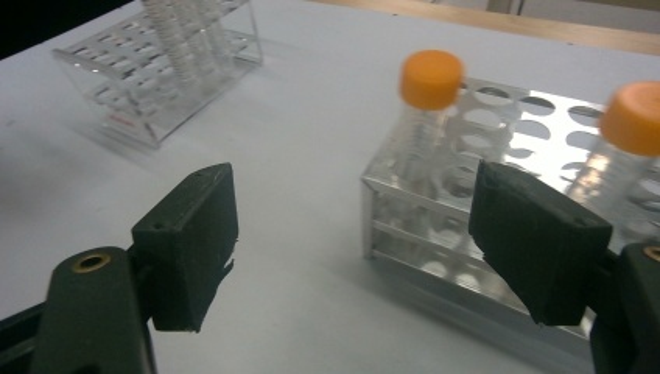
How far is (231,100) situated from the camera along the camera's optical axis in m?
0.332

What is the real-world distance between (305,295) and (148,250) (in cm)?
14.1

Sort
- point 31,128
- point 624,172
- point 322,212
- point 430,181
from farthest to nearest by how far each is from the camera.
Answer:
point 31,128 → point 322,212 → point 430,181 → point 624,172

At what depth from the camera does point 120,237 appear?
23.4 cm

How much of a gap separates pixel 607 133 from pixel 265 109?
268 mm

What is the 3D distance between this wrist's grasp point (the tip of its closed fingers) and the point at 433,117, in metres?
0.043

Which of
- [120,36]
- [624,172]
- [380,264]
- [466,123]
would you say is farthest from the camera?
[120,36]

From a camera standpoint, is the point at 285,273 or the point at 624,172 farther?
the point at 285,273

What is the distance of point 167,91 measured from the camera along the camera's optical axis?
286mm

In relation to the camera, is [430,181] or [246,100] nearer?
[430,181]

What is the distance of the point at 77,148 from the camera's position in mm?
301

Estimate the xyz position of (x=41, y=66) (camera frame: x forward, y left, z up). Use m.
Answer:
(0.410, 0.352, 0.147)

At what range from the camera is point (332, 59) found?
0.371m

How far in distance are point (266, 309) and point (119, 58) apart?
8.90 inches

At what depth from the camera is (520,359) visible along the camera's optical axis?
0.168m

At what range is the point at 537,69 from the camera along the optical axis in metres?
0.331

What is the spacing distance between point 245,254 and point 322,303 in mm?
61

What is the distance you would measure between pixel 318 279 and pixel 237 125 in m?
0.170

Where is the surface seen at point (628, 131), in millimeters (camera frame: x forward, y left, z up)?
(93, -82, 15)

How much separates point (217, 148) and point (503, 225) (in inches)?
9.84

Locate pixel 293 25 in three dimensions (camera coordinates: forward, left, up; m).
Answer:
(0.434, 0.047, 0.207)

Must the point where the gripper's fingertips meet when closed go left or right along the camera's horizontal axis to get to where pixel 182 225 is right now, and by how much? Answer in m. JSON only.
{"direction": "left", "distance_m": 0.039}

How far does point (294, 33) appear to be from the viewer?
41.8 cm

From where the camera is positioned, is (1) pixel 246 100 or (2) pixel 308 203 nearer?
(2) pixel 308 203

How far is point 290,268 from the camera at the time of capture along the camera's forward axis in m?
0.209

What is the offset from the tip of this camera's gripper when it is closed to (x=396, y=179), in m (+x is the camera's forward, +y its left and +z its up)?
(0.042, -0.021, 0.010)

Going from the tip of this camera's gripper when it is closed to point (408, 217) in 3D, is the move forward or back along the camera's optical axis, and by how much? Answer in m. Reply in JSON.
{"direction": "forward", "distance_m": 0.058}
